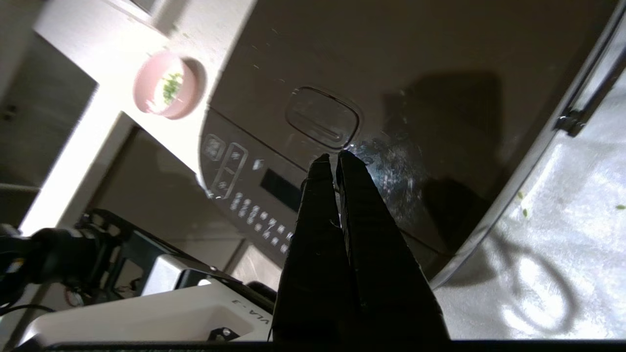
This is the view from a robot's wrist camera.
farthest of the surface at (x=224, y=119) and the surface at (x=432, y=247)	the surface at (x=224, y=119)
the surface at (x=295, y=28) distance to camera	25 cm
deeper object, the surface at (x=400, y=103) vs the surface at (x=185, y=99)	the surface at (x=185, y=99)
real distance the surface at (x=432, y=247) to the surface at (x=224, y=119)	20 cm
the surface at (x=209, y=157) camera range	28 cm
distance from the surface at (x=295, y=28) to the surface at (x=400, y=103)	11 cm
